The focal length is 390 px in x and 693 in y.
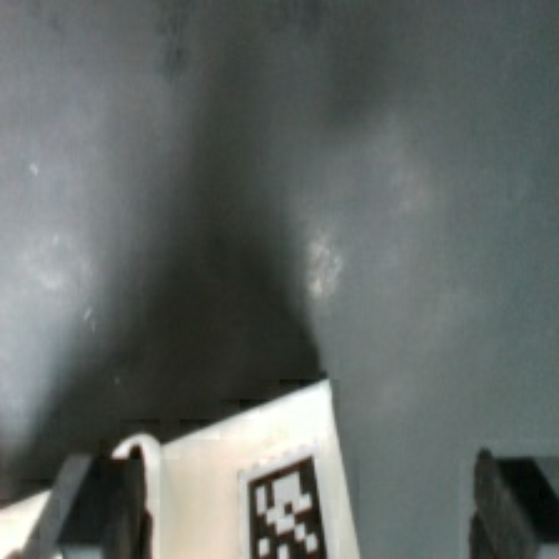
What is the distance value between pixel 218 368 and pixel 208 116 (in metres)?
0.05

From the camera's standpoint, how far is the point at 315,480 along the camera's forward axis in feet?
0.37

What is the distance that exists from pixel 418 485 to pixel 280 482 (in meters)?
0.07

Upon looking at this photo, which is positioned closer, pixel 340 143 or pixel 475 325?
pixel 340 143

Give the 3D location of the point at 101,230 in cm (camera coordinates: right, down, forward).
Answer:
(-5.1, -0.7, 11.1)

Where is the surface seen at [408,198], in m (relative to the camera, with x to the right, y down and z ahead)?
(0.038, -0.013, 0.120)

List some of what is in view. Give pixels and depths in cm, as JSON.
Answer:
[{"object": "tag", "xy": [280, 487], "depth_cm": 11.2}]

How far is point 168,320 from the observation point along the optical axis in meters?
0.12

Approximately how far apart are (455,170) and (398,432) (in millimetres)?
60

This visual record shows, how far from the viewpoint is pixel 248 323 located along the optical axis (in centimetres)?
12.6

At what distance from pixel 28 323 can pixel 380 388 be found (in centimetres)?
11.4

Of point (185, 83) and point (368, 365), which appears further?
point (368, 365)

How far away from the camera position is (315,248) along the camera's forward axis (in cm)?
12.1

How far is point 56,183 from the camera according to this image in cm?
10.6

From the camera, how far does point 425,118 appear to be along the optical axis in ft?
0.37

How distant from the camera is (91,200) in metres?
0.11

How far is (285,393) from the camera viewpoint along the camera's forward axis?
13.7 centimetres
